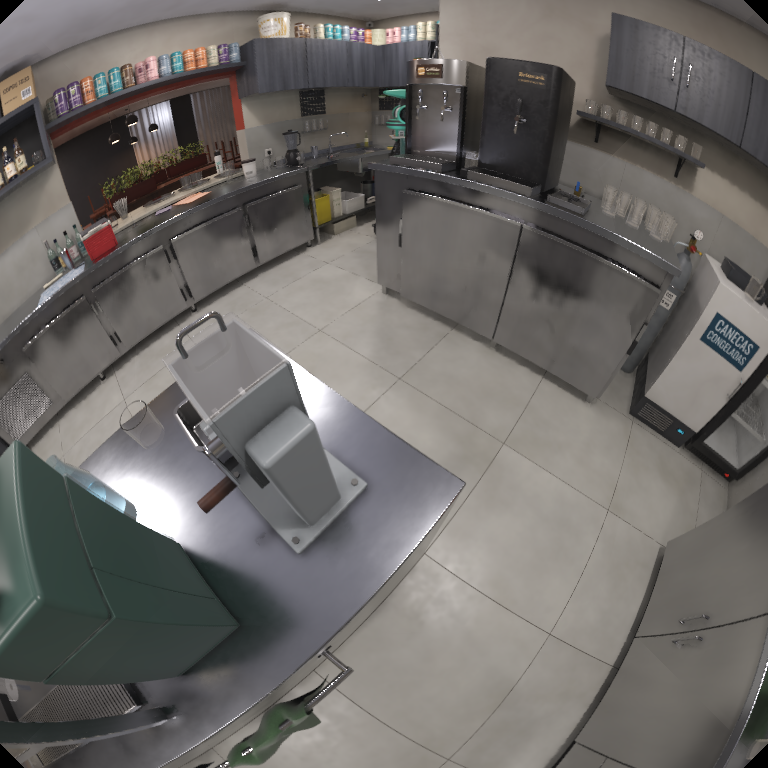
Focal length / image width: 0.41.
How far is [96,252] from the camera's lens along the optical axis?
59.16 inches

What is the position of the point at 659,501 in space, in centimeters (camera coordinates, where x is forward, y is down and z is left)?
(128.6, 69.8, -163.6)

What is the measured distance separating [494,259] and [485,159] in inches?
23.94

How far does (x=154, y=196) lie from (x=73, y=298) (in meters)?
2.311

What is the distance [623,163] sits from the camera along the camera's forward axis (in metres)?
1.232

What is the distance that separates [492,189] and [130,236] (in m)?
2.533

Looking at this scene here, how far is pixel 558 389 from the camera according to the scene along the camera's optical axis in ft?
6.068

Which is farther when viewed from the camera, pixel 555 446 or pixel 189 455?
pixel 555 446

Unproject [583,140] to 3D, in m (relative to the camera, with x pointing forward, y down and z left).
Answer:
(1.316, -1.561, -1.279)

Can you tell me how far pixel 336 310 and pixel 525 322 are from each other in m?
1.380

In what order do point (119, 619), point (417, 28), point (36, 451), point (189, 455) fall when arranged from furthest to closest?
1. point (417, 28)
2. point (36, 451)
3. point (189, 455)
4. point (119, 619)

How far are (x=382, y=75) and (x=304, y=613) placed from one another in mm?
4395

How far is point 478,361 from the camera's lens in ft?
6.595

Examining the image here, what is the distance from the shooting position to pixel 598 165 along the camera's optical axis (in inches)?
53.58

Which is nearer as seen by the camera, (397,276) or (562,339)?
(562,339)

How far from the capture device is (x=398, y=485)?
0.562 m

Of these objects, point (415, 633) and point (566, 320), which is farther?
point (566, 320)

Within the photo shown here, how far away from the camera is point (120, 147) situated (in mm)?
4224

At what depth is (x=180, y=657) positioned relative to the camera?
0.272 metres

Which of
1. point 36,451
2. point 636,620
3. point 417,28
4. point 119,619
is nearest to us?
point 119,619

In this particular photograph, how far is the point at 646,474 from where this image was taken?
1.410 metres

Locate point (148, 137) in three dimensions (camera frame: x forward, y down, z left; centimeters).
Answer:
(460.6, -616.2, 588.7)

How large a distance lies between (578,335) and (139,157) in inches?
376.72
